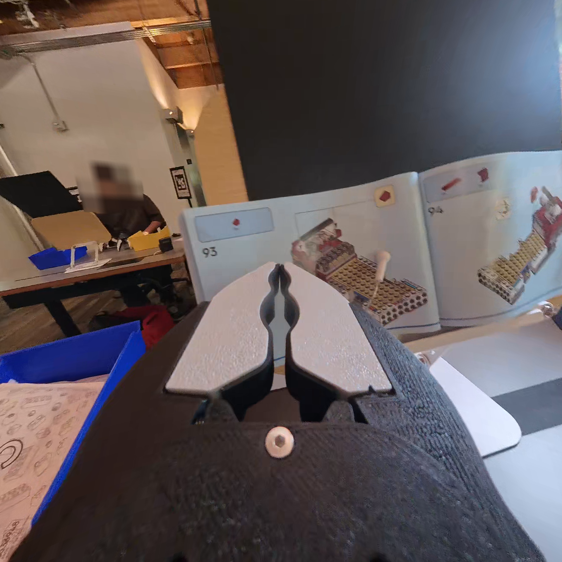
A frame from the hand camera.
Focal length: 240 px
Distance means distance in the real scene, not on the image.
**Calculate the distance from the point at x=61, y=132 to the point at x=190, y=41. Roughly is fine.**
Around 2.8 meters.

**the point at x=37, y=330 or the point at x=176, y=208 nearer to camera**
The point at x=37, y=330.

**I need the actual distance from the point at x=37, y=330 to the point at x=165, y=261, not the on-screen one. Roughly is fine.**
Around 2.0 meters.

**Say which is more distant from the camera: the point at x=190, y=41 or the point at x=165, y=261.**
The point at x=190, y=41.

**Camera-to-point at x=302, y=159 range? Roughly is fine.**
Around 0.2 meters.

